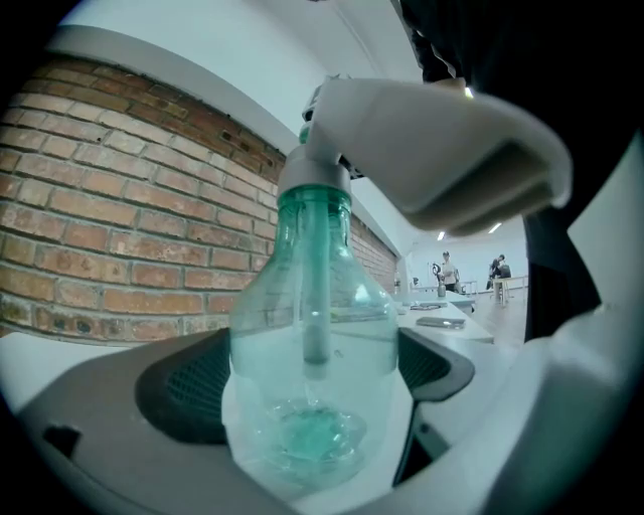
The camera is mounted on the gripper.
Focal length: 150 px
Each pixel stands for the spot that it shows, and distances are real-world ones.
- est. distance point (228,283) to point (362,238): 112.7 cm.
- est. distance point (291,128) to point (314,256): 58.9 cm.
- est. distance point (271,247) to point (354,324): 46.9 cm.
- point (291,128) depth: 43.8 cm.
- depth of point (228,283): 36.6 cm.
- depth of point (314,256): 8.0 cm.
